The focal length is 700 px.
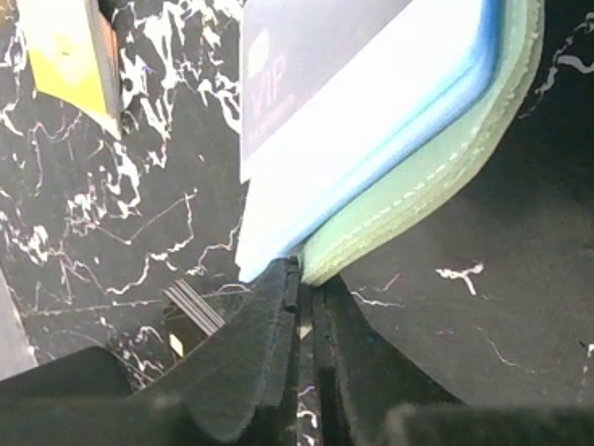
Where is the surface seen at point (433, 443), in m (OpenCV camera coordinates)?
(0.006, 0.010, 0.033)

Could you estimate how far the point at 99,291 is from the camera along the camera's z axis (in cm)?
42.6

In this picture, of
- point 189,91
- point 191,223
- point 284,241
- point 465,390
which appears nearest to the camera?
point 284,241

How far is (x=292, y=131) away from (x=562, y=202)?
0.191 ft

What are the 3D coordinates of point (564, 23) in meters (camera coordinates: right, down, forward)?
(0.051, -0.038, 0.131)

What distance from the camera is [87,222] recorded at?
402mm

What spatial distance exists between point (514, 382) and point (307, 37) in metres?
0.098

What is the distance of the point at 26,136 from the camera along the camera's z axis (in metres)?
0.443

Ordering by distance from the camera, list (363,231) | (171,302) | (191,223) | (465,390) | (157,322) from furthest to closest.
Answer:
(157,322), (171,302), (191,223), (465,390), (363,231)

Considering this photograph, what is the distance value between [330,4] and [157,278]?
0.227 m

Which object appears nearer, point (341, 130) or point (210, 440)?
point (210, 440)

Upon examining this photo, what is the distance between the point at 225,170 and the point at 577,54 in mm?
148

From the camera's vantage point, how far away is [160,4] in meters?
0.253

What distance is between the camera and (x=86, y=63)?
29.9 centimetres

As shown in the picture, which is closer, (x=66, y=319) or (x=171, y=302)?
(x=171, y=302)

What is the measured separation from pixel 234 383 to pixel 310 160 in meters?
0.058

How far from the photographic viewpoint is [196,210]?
286 millimetres

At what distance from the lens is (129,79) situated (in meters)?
0.295

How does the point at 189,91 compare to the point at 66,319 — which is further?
the point at 66,319

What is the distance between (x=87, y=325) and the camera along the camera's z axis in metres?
0.472

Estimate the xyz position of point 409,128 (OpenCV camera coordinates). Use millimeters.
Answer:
(17, -14, 104)

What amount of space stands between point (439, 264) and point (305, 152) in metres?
0.062

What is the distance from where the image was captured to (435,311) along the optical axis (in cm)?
18.8
